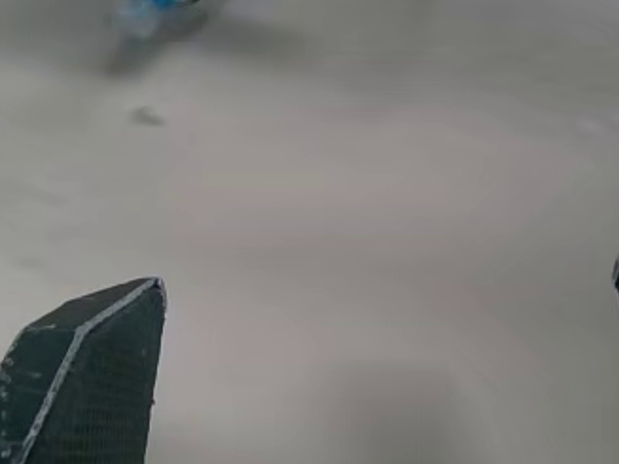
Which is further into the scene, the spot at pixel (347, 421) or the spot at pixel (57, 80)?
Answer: spot at pixel (57, 80)
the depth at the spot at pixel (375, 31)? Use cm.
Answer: 22.1
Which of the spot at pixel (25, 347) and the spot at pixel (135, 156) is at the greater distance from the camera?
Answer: spot at pixel (135, 156)
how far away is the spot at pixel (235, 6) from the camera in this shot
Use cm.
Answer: 22.7
